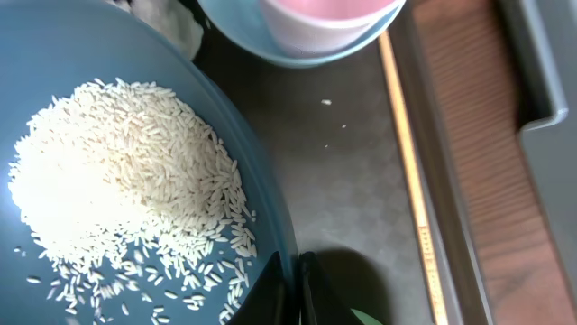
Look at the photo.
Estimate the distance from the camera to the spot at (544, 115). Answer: Approx. 18.2 cm
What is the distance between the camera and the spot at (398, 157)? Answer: Approx. 19.5 cm
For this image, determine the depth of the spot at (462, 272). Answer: Approx. 19.7 cm
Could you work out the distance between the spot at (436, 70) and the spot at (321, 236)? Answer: Approx. 13.5 cm
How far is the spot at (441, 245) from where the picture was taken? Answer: Approx. 19.7 cm
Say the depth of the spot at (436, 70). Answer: Approx. 19.5 cm
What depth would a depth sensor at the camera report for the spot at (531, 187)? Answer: Approx. 19.7 cm
